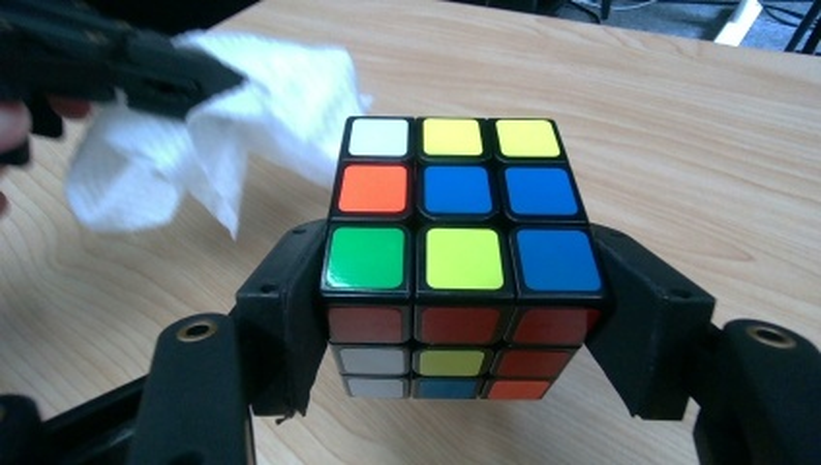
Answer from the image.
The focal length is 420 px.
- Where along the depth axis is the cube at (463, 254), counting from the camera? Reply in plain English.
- From the lens, the cube at (463, 254) is about 7.4 centimetres away.
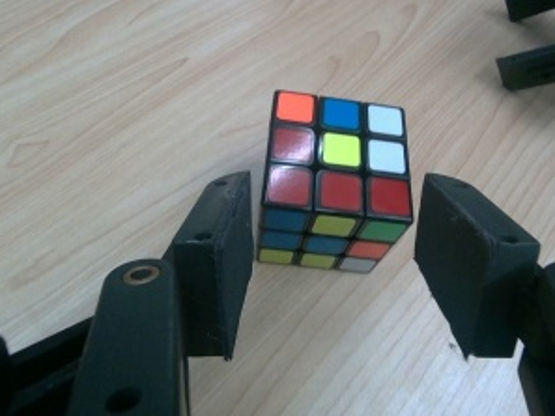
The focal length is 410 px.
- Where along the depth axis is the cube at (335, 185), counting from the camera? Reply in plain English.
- From the lens, the cube at (335, 185) is about 15.0 centimetres away.
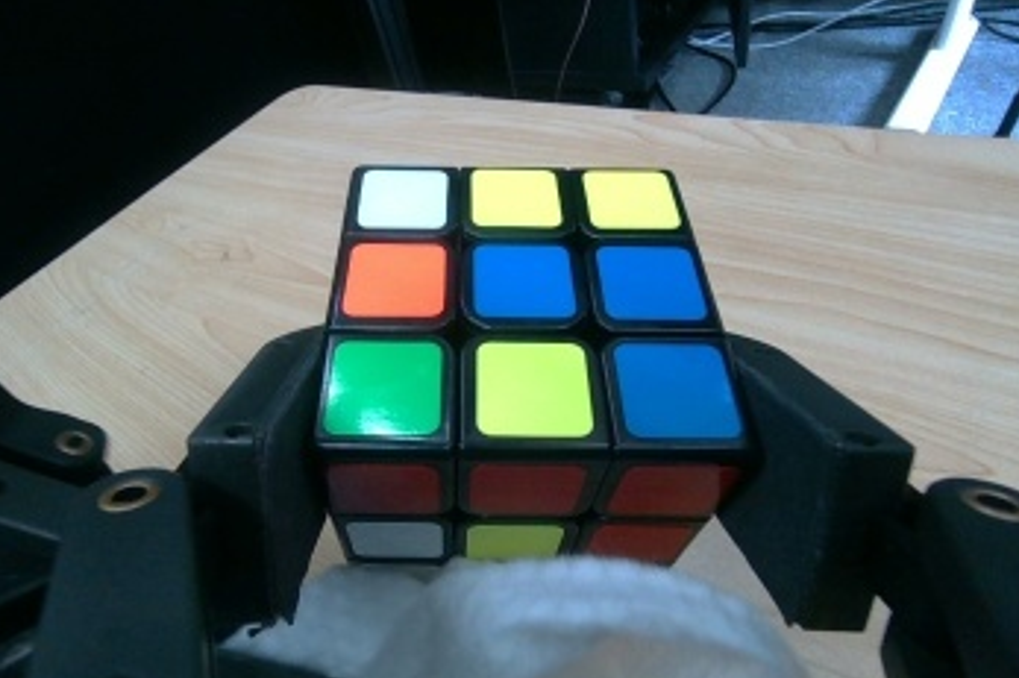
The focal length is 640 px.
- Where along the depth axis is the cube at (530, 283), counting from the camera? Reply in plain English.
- From the lens, the cube at (530, 283) is about 8.3 centimetres away.
